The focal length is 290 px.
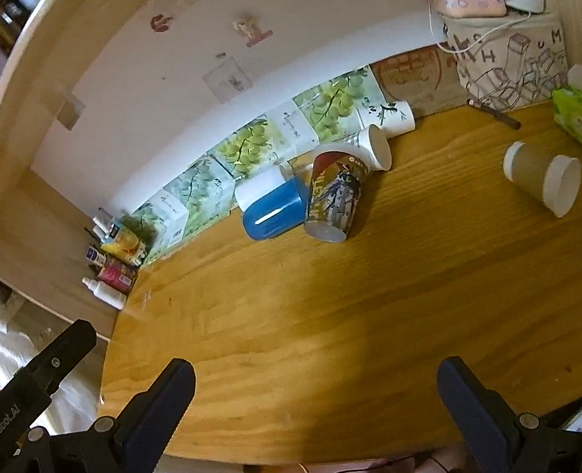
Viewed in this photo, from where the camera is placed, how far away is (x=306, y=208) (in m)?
0.405

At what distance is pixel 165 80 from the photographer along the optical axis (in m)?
0.463

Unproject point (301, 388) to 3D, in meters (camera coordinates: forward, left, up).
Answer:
(0.286, -0.009, -0.165)

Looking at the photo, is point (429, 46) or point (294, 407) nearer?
point (294, 407)

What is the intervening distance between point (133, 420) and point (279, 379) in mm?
269

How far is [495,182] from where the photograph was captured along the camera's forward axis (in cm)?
29.8

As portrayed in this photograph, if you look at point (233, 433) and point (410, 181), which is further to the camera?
point (410, 181)

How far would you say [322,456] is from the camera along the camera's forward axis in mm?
227

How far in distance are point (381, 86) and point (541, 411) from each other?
1.814 feet

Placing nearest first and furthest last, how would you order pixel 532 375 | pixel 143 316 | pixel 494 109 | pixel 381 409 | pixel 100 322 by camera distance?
pixel 532 375, pixel 381 409, pixel 494 109, pixel 143 316, pixel 100 322

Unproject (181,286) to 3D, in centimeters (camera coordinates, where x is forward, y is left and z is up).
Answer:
(53.9, 21.8, -9.3)

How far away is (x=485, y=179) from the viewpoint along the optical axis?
0.308 meters

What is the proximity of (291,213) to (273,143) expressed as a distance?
24.4 cm

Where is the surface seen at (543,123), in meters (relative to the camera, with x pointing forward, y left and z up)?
(0.298, -0.378, 0.196)

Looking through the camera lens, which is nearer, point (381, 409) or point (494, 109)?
point (381, 409)

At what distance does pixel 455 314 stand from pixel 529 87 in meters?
0.400

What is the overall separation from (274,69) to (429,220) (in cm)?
37.6

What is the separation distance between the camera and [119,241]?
662mm

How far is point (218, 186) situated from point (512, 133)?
1.963 feet

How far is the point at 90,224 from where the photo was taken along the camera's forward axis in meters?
0.689

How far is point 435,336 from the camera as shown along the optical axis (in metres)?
0.243

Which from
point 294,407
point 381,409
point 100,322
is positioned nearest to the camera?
point 381,409

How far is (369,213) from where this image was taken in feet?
1.251
